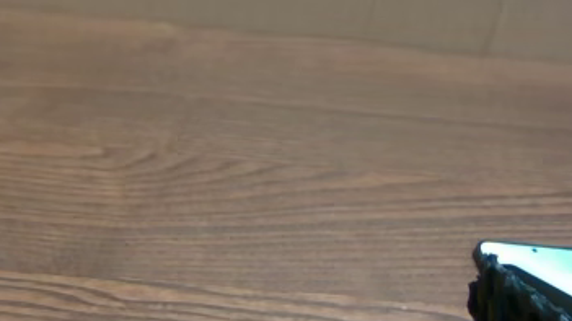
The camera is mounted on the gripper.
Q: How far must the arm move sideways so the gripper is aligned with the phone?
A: 20.4 centimetres right
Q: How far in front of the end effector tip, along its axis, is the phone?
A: 17.2 centimetres
